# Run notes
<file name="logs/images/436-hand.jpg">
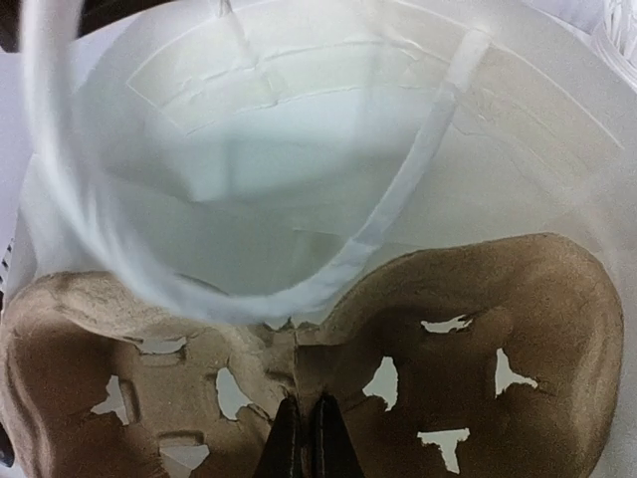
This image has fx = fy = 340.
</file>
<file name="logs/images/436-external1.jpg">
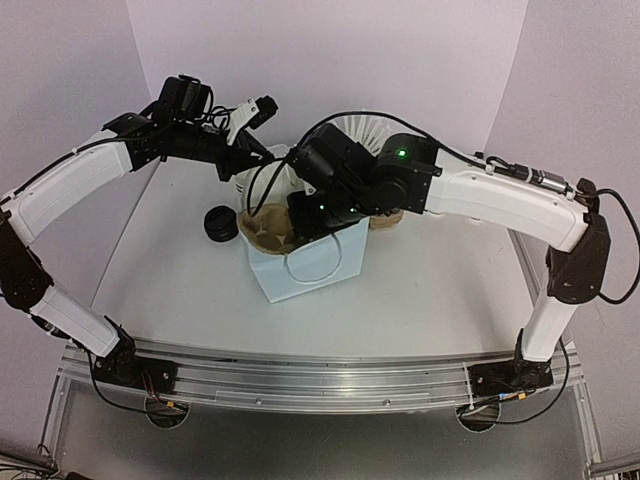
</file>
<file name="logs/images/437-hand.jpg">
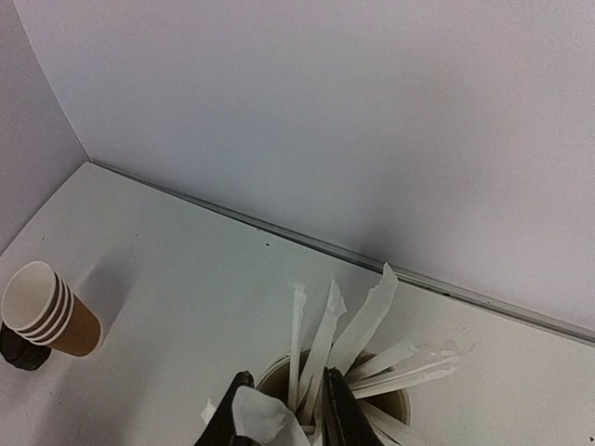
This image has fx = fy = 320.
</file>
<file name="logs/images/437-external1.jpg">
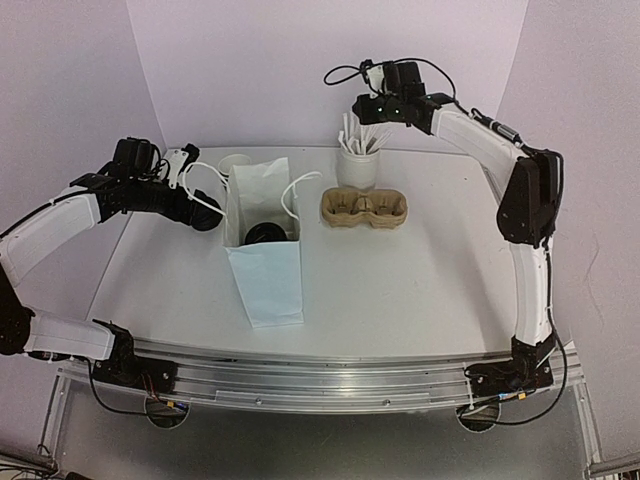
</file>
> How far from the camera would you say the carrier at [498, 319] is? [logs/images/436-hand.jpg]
10.9cm
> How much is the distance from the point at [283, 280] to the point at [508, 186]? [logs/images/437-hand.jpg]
28.8cm
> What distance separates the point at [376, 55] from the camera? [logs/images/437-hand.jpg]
22.9cm
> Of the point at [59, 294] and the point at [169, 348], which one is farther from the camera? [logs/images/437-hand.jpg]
the point at [169, 348]
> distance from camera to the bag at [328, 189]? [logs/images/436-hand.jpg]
16.8cm
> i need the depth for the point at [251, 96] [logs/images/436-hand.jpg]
17.6cm
